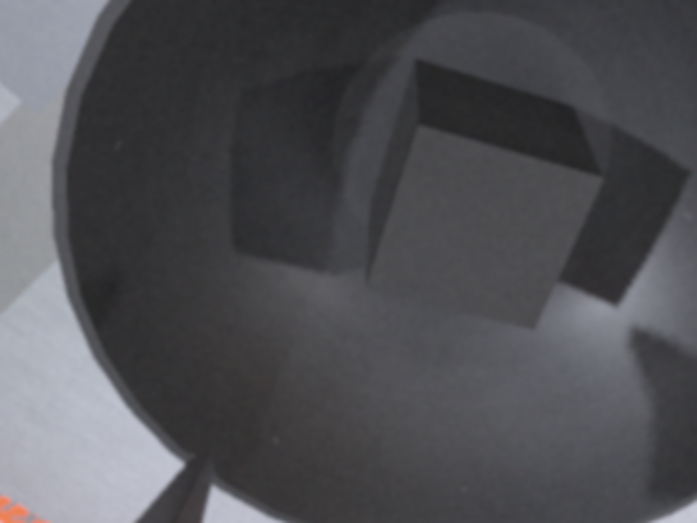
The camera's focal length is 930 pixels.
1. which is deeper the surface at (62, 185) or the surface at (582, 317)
The surface at (582, 317).
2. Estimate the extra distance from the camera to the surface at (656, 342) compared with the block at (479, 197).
45 mm.
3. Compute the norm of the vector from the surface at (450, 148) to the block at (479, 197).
14 mm.
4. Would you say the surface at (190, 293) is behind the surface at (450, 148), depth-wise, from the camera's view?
Yes.
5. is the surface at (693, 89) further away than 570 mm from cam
No.
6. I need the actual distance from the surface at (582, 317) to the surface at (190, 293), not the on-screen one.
116 mm.
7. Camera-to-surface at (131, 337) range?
232 mm.
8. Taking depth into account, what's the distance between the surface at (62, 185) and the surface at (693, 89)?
156 mm.
